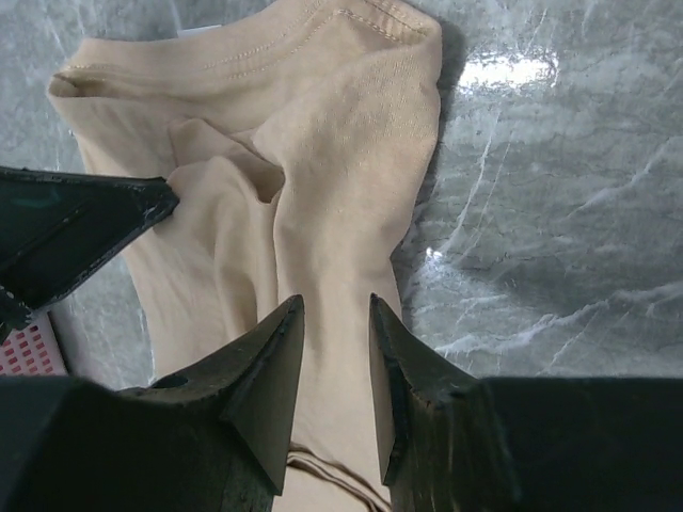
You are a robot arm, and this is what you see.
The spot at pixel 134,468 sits 4.1 cm from the camera.
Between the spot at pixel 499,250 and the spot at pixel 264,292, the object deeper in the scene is the spot at pixel 264,292.
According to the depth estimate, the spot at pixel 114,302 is 35.5 cm from the camera.
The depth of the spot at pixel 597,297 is 13.8 cm.
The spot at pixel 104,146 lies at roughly 23.9 cm from the camera.
